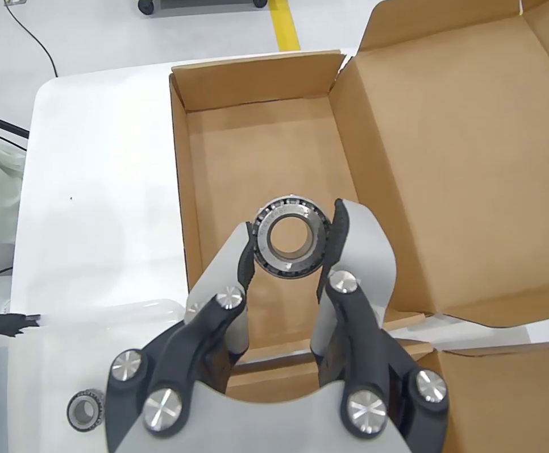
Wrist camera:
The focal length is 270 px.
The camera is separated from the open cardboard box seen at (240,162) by 34.4 cm.
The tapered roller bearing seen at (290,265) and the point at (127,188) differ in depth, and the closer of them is the tapered roller bearing seen at (290,265).
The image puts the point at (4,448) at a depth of 25.6 cm.
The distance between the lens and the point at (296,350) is 22.9 cm.
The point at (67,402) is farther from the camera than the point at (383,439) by 21.8 cm.
